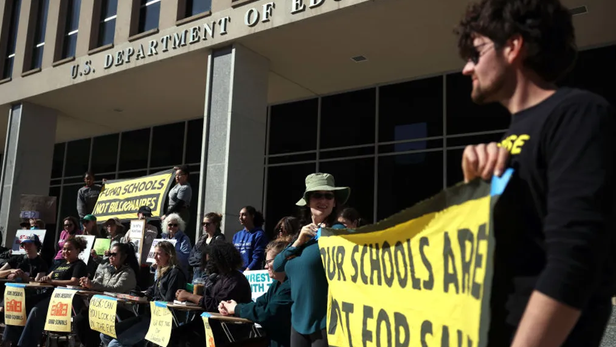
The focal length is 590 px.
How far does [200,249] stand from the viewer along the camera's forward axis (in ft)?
27.5

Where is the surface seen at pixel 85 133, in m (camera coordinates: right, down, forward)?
(-7.61, -1.36, 19.82)

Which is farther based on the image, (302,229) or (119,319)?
(119,319)

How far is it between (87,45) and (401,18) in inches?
321

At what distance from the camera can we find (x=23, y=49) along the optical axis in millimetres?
16133

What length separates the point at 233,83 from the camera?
36.1 ft

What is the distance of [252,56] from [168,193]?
10.3 ft

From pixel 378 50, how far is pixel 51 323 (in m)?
7.44

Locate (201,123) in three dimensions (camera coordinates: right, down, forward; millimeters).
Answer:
(-3099, -1460, 17001)

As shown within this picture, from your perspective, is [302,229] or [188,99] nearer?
[302,229]

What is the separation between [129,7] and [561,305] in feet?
44.7

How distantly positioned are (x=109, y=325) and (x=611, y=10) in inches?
346

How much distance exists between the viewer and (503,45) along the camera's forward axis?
1.66 m

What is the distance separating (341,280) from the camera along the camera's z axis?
3.35 m

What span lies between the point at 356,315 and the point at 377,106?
35.5 feet

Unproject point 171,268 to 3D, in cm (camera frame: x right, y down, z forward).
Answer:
(-169, 117, 717)

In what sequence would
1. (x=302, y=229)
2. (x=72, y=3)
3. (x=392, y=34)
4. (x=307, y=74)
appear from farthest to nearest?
(x=72, y=3), (x=307, y=74), (x=392, y=34), (x=302, y=229)

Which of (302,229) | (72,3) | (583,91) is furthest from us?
(72,3)

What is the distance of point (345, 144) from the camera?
1400cm

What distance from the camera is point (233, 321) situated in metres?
5.29

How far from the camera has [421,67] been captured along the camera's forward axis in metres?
12.2

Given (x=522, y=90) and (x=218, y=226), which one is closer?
(x=522, y=90)

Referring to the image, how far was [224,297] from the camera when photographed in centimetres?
578
